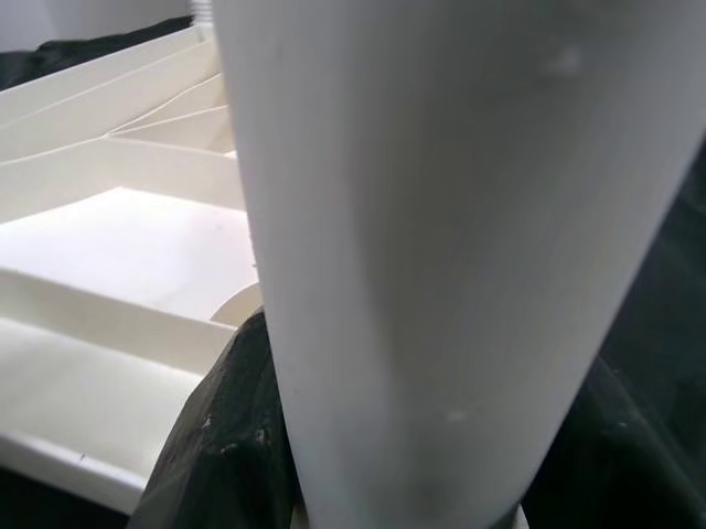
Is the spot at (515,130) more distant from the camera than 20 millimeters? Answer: Yes.
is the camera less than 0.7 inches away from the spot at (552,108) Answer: No.
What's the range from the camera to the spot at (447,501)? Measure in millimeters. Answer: Somewhere near 56 millimeters.
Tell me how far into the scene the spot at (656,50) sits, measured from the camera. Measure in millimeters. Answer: Close to 39 millimeters.
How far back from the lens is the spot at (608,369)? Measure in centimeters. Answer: About 6.2 centimeters from the camera.
